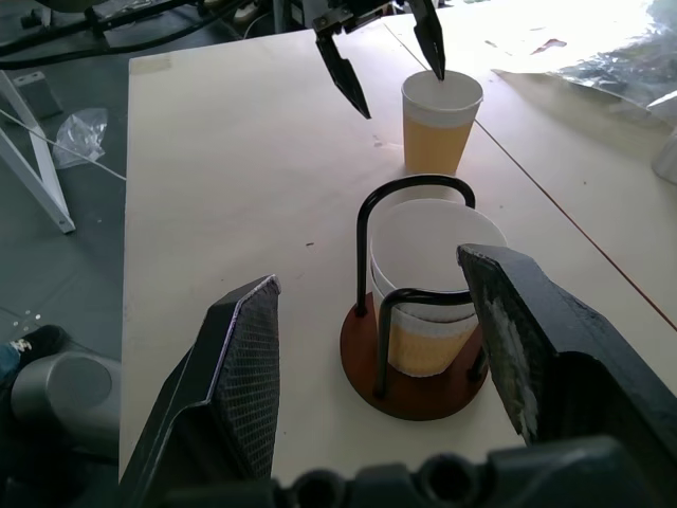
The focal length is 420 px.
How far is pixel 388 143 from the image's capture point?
47.9 cm

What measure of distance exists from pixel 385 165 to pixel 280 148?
0.119 metres

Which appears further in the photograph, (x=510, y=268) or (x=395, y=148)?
(x=395, y=148)

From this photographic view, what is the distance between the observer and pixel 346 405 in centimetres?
27.1

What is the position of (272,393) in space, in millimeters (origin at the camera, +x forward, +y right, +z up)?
(88, -13, -30)

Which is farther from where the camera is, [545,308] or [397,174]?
[397,174]

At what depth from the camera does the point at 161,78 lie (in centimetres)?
58.9

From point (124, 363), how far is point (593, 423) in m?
0.310

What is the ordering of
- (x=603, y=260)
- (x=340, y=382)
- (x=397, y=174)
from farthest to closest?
(x=397, y=174), (x=603, y=260), (x=340, y=382)

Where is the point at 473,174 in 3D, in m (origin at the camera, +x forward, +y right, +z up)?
(0.445, 0.150, 0.085)

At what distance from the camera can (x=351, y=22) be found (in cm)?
31.3

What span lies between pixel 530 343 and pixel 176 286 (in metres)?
0.315

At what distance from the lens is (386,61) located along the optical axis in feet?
1.994

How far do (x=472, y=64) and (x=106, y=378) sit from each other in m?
0.634

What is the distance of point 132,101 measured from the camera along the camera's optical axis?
0.550m

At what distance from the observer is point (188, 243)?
370 mm

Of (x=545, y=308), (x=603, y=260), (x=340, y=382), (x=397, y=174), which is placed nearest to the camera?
(x=545, y=308)

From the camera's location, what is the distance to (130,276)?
34.7 cm

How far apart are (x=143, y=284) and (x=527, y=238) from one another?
1.112ft

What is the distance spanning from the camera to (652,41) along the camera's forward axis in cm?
56.3

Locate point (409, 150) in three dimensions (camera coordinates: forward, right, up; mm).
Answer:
(416, 77, 103)

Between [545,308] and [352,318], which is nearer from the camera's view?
[545,308]
